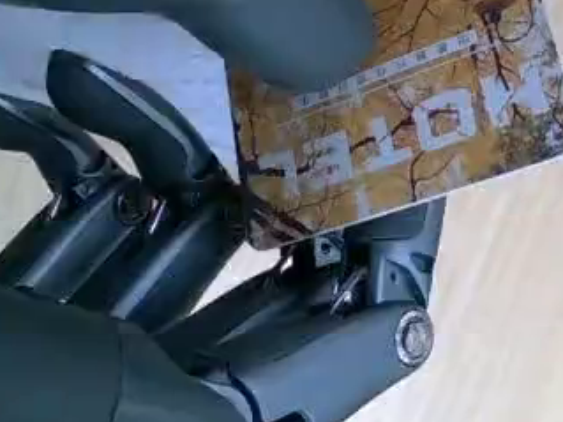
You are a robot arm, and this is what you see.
Q1. Depth-wise, which is further back, the spot at pixel 149,71 or the spot at pixel 440,403?
a) the spot at pixel 440,403
b) the spot at pixel 149,71
A1. a)

Q2. From where this photo was taken, how far away is the spot at pixel 210,103?
a) 248 mm
b) 126 mm
c) 64 mm
A2. a)

Q3. What depth does the camera see the spot at pixel 154,48 at?
a) 239 mm
b) 121 mm
c) 471 mm
d) 62 mm
A3. a)

